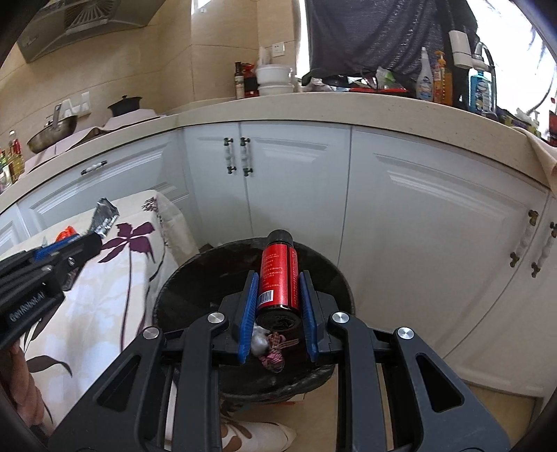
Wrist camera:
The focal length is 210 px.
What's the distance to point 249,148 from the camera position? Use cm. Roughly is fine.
about 59 cm
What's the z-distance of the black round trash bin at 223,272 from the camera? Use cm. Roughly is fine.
about 37 cm
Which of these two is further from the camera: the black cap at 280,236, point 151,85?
point 151,85
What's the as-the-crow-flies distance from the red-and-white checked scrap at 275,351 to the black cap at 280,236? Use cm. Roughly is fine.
about 26 cm
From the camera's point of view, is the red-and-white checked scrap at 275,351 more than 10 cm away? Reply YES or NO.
YES
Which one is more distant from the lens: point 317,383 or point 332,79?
point 332,79
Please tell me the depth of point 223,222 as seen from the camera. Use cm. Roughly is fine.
about 88 cm
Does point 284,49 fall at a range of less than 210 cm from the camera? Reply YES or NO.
YES
